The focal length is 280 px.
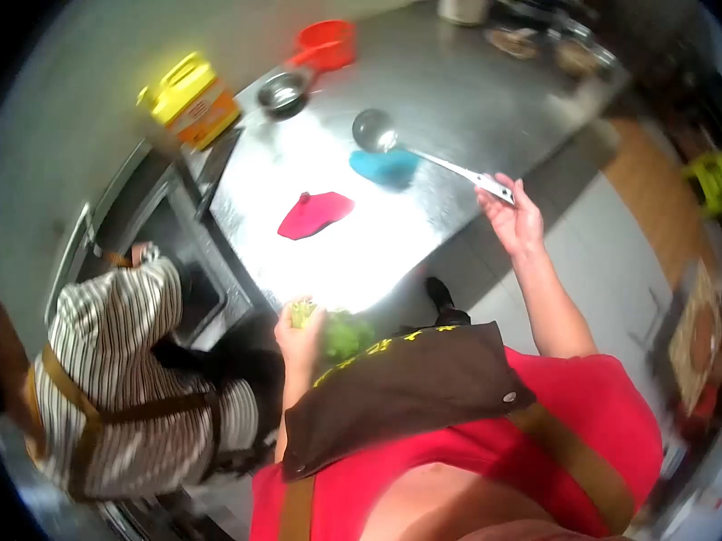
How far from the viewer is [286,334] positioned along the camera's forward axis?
0.390 meters

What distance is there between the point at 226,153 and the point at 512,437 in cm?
85.2

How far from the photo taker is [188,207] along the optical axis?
0.666m

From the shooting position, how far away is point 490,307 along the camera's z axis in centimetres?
117.4

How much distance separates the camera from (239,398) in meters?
0.512

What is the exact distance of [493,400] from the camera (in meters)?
0.193

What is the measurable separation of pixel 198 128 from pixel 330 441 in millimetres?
804

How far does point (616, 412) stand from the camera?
12.7 centimetres

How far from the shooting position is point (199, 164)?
2.229 ft

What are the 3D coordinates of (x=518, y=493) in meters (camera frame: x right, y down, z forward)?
(0.096, 0.140, 0.109)

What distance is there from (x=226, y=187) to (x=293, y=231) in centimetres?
25.2

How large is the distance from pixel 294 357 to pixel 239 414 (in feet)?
0.869

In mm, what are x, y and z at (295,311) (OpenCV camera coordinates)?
(-97, 59, 394)

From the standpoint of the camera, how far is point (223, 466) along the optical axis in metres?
0.426

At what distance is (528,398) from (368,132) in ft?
1.520

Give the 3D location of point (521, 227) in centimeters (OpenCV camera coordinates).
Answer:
(24.1, -6.8, 36.7)

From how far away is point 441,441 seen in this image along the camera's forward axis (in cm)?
17.3
